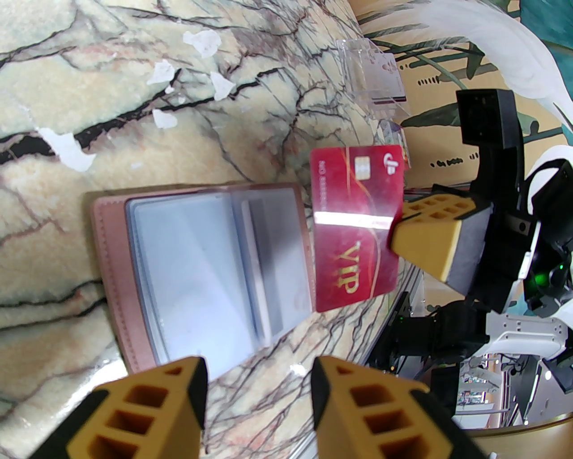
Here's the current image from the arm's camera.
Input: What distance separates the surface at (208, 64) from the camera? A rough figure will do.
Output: 18 cm, roughly.
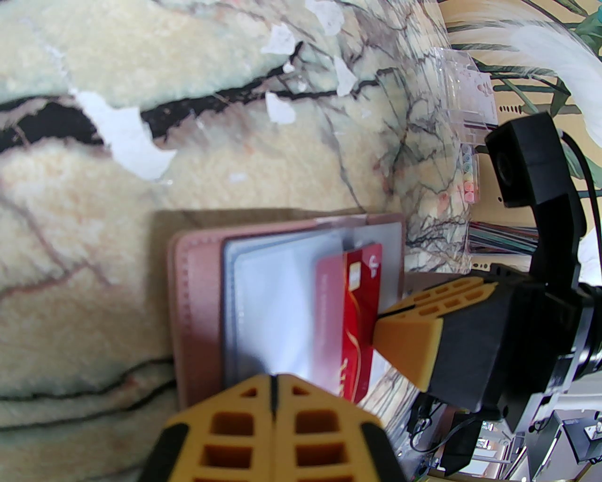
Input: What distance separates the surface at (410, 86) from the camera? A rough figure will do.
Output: 22 cm, roughly.
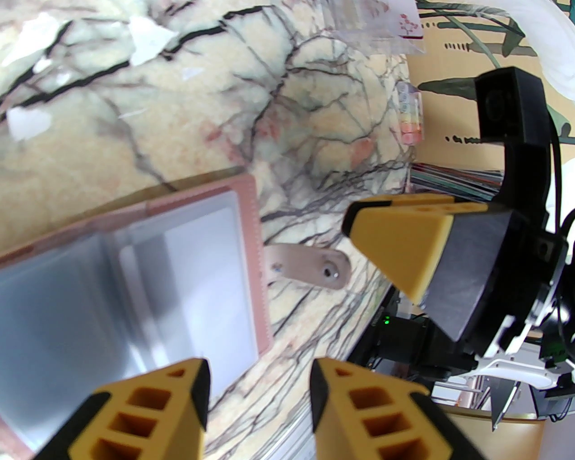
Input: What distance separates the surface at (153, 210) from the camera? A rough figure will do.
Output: 10 cm, roughly.
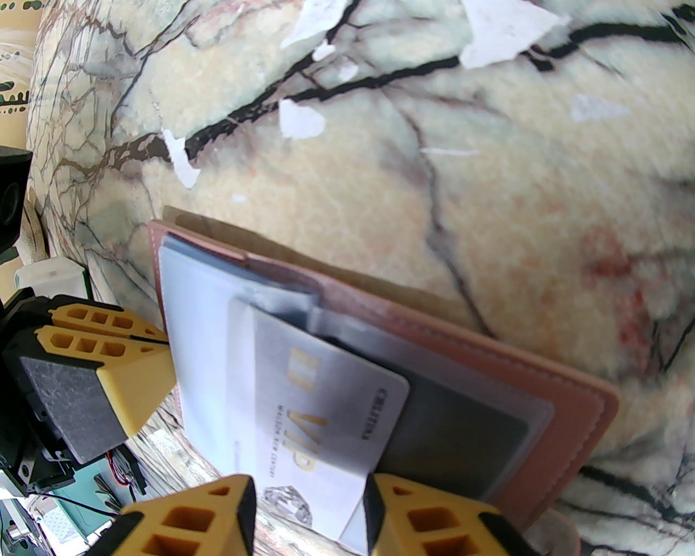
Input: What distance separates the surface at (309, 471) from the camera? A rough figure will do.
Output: 11 cm, roughly.
